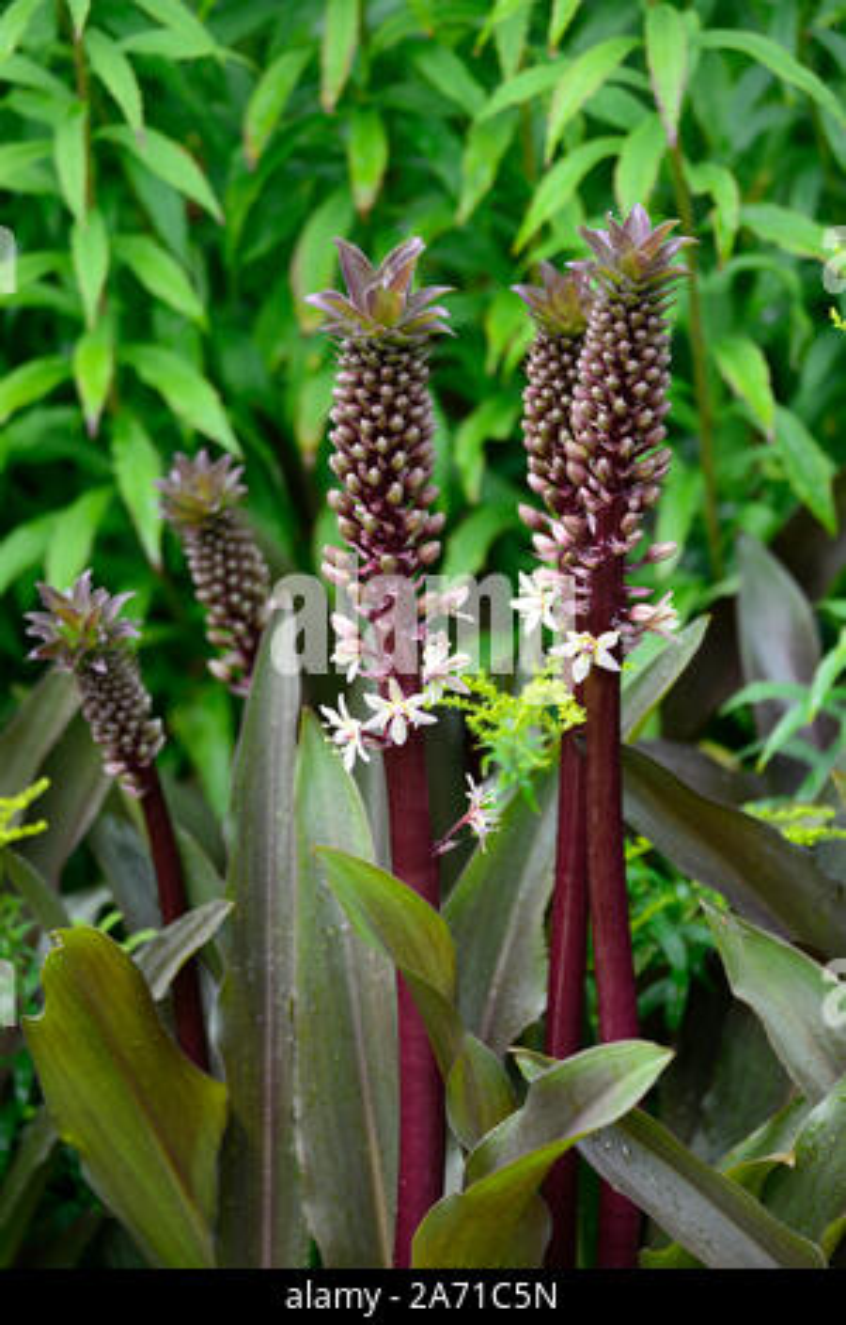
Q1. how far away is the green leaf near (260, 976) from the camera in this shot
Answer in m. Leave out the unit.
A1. 1.51

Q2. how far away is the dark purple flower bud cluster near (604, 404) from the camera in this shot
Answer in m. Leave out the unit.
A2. 1.24

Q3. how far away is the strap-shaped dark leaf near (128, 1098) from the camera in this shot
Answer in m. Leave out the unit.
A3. 1.41

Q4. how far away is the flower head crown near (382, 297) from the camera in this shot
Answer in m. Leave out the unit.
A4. 1.22

